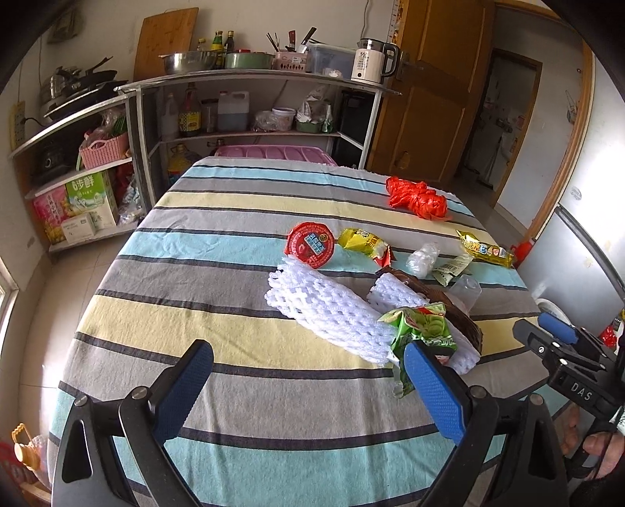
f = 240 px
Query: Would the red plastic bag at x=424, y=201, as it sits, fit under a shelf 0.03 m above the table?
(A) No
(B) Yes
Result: A
